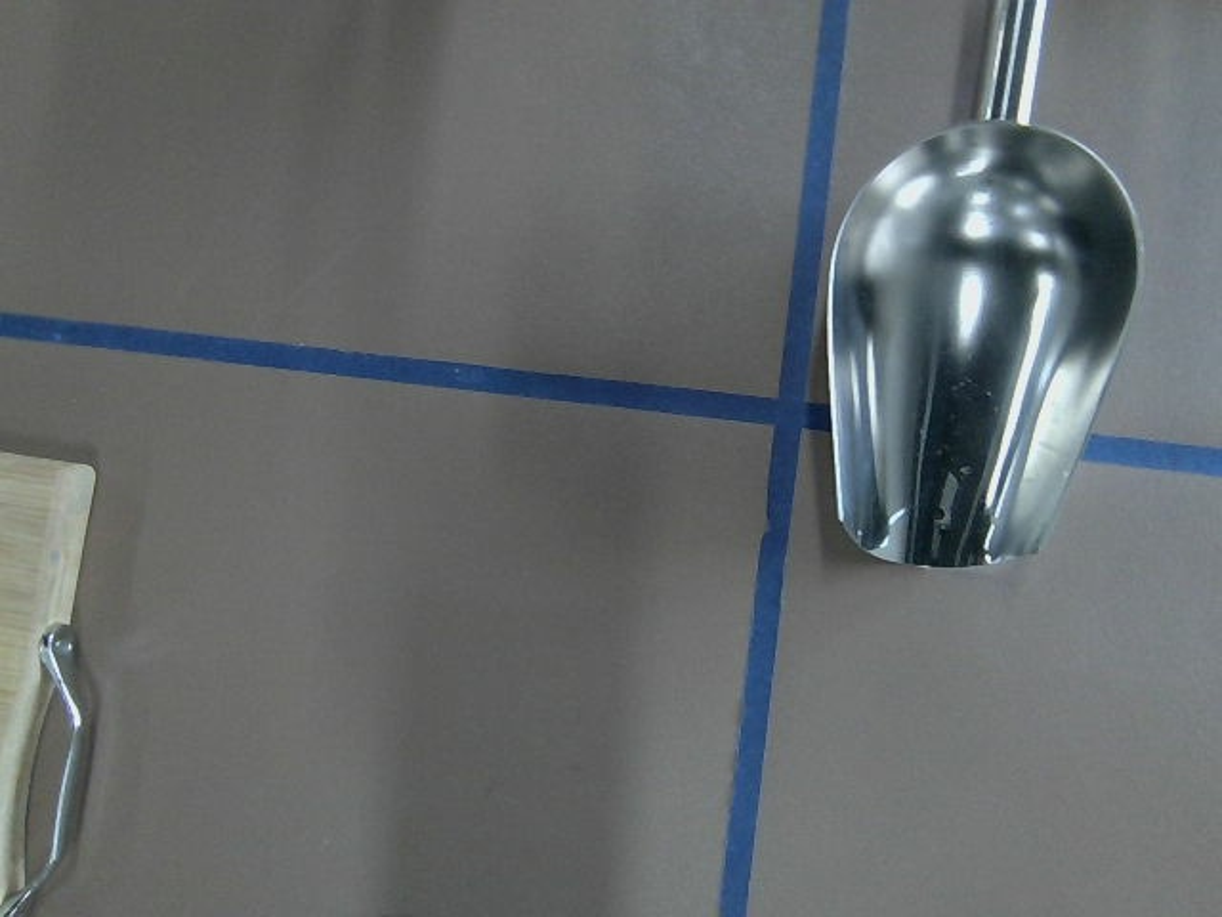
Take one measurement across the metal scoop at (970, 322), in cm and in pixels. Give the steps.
Actual size ≈ 16.4 cm
Opposite edges: (906, 562), (1034, 83)
Apparent size = √((1034 − 906)² + (562 − 83)²) = 496 px
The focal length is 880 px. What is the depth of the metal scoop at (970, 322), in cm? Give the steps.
Distance = focal length × actual size / apparent size = 880 × 16.4 / 496 = 29.1 cm
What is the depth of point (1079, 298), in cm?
28.4
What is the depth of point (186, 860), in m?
0.331
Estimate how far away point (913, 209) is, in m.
0.290
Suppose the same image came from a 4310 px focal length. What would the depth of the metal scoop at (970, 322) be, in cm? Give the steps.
Distance = focal length × actual size / apparent size = 4310 × 16.4 / 496 = 142.5 cm
